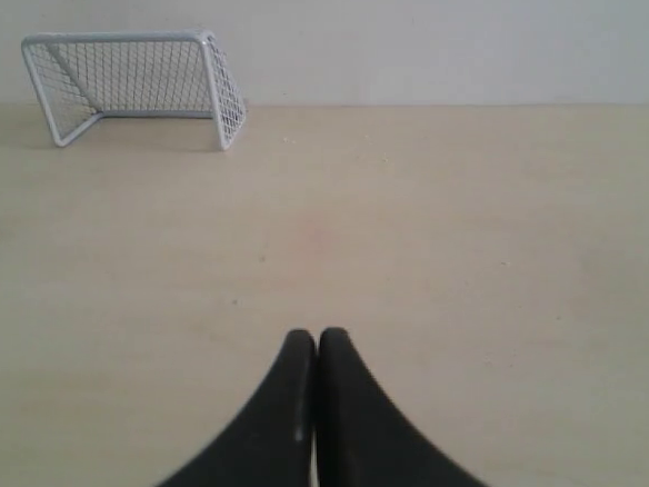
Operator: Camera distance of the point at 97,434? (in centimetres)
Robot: The point at 97,434 appears at a camera distance of 31.8 centimetres.
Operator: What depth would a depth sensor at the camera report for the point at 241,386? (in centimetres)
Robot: In this image, the depth of the point at 241,386 is roughly 33.7 centimetres.
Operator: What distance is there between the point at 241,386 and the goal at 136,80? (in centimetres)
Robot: The straight-line distance between the point at 241,386 and the goal at 136,80 is 44.9 centimetres.
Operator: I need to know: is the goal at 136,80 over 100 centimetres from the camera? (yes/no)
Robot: No
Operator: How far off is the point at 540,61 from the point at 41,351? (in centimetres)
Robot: As the crow flies, the point at 41,351 to the point at 540,61 is 54.4 centimetres.
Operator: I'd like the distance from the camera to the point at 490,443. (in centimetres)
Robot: From the viewpoint of this photo, the point at 490,443 is 29.7 centimetres away.
